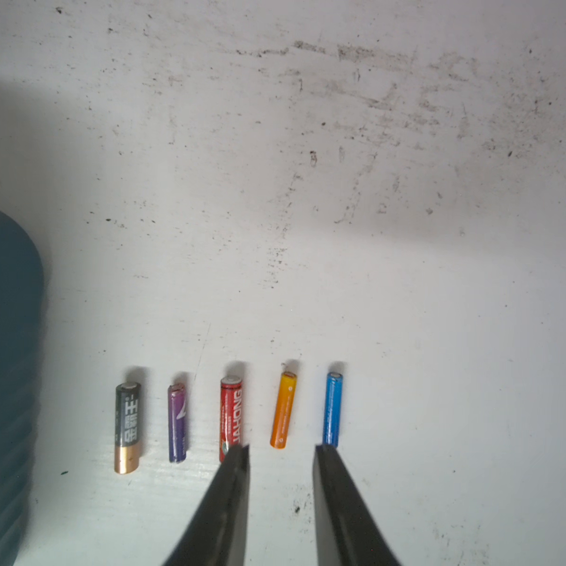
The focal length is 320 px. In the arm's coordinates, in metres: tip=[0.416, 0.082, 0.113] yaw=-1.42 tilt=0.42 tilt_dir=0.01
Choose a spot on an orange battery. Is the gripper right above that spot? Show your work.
Orange battery: at (287, 382)
Spot straight below the gripper: (265, 358)
Gap right in the picture ≈ 0.013 m
Gap up in the picture ≈ -0.011 m
Picture right, in the arm's axes = (cos(yaw), sin(yaw)) = (cos(-1.42), sin(-1.42)) = (0.150, -0.989)
Picture up, in the arm's axes = (-sin(yaw), cos(yaw)) = (0.989, 0.150)
Move = gap right × picture right + gap up × picture up = 0.013 × (0.150, -0.989) + (-0.011) × (0.989, 0.150) = (-0.009, -0.015) m
Goal = tip + move = (0.416, 0.082) + (-0.009, -0.015) = (0.407, 0.067) m
Distance to move = √((-0.009)² + (-0.015)²) = 0.017 m
Lined up (within 0.02 m)? 0.017 < 0.02, so yes
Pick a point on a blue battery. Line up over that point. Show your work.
Blue battery: at (334, 378)
Spot straight below the gripper: (265, 358)
Gap right in the picture ≈ 0.043 m
Gap up in the picture ≈ -0.011 m
Picture right, in the arm's axes = (cos(yaw), sin(yaw)) = (cos(-1.42), sin(-1.42)) = (0.150, -0.989)
Picture up, in the arm's axes = (-sin(yaw), cos(yaw)) = (0.989, 0.150)
Move = gap right × picture right + gap up × picture up = 0.043 × (0.150, -0.989) + (-0.011) × (0.989, 0.150) = (-0.004, -0.044) m
Goal = tip + move = (0.416, 0.082) + (-0.004, -0.044) = (0.412, 0.038) m
Distance to move = √((-0.004)² + (-0.044)²) = 0.044 m
Lined up before moving (within 0.02 m)? 0.044 ≥ 0.02, so no
